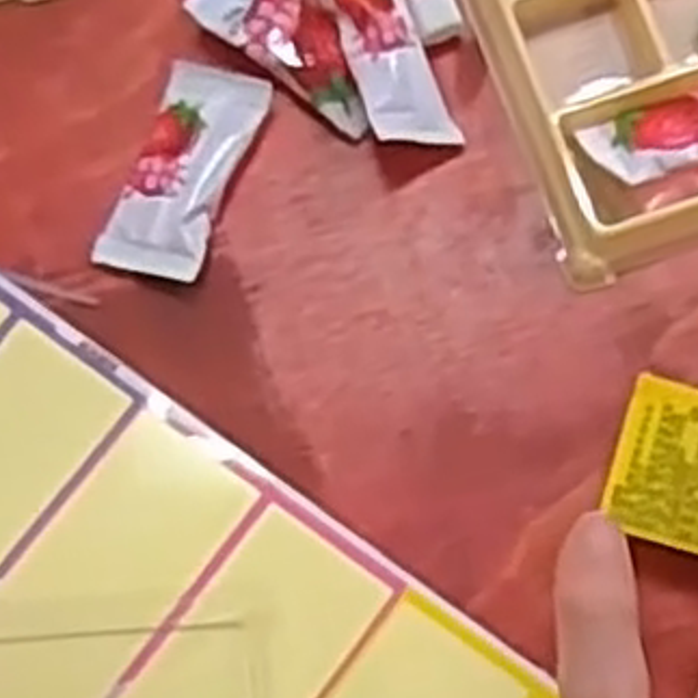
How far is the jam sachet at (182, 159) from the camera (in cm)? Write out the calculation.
Edges: (225, 70), (137, 277)
Actual size ~ 5.7 cm
Size in pixels = sqrt((225 - 137)**2 + (277 - 70)**2) = 225 px
Focal length ~ 1480 px
Distance from the camera = focal length * actual size / size in pixels = 1480 * 5.7 / 225 = 37.5 cm
